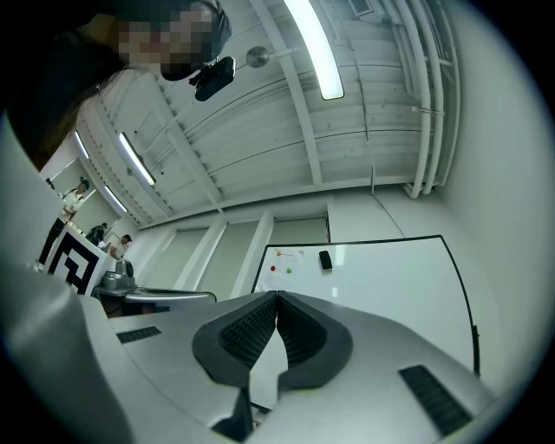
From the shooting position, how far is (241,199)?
6.673 ft

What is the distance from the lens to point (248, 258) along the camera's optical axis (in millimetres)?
1342

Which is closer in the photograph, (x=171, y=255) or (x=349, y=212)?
(x=349, y=212)

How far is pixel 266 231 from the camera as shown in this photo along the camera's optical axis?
171.7 centimetres

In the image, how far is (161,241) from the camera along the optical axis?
256.3 cm

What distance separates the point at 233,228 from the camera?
2.159 meters

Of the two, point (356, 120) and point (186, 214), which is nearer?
point (356, 120)

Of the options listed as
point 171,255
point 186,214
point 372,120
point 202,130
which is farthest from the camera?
point 186,214

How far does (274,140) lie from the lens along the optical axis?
1.462 m

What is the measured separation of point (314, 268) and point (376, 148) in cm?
162.7

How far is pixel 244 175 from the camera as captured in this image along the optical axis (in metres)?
1.920

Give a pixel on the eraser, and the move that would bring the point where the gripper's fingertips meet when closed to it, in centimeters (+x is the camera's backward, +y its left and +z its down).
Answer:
(326,260), offset (-57.2, -27.7, 13.7)

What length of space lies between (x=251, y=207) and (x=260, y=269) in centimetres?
139.6

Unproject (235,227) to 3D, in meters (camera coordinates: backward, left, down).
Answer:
(-2.165, 0.703, 0.033)

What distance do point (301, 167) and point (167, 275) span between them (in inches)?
113.04

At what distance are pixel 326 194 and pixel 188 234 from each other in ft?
9.508

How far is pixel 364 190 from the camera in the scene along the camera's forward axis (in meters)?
1.545

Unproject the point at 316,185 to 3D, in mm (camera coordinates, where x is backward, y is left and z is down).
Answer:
(-1581, -494, -513)
